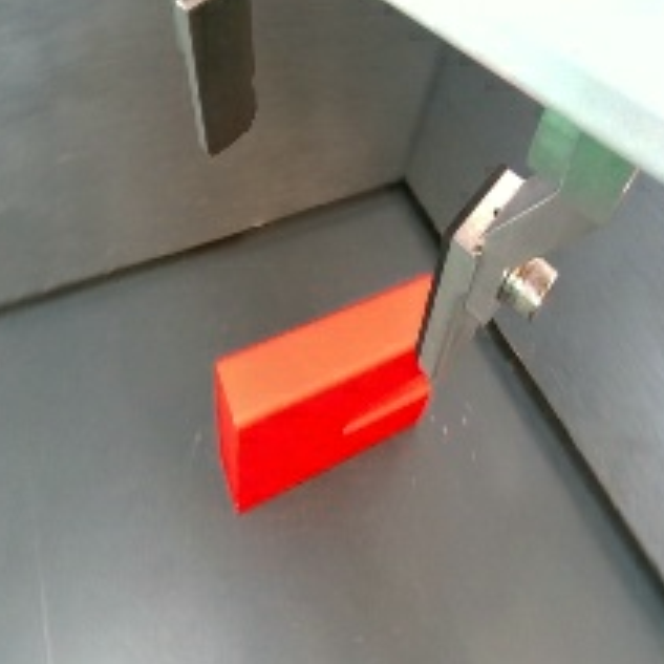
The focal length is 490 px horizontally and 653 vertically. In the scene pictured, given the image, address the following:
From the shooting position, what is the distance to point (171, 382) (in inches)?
9.81

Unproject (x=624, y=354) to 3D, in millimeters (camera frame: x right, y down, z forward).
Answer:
(145, 8, 252)

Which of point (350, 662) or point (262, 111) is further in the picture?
point (262, 111)

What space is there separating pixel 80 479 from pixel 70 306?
3.12 inches

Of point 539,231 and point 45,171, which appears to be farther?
point 45,171

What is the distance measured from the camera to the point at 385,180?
33.2 cm

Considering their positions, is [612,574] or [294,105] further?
[294,105]

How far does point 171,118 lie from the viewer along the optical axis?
0.880 feet

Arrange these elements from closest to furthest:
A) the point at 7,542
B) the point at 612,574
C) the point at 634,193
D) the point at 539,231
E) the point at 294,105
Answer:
the point at 539,231
the point at 7,542
the point at 612,574
the point at 634,193
the point at 294,105

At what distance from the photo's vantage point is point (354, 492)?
238 millimetres

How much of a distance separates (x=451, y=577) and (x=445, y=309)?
0.430 feet

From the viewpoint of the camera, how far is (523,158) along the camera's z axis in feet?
0.97

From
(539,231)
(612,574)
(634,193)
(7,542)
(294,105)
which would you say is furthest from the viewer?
(294,105)

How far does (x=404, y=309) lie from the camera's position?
0.692 feet

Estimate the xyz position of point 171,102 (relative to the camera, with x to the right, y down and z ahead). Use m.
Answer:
(-0.090, -0.097, 0.267)

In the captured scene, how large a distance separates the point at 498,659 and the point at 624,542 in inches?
3.27

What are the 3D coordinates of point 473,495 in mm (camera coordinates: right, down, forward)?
(69, 60, 247)

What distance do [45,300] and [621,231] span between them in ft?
1.01

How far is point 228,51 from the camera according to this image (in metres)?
0.13

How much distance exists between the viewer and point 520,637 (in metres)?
0.22

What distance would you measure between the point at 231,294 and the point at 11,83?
0.14 metres

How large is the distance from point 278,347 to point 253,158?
0.433 feet

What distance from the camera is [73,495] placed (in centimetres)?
21.5
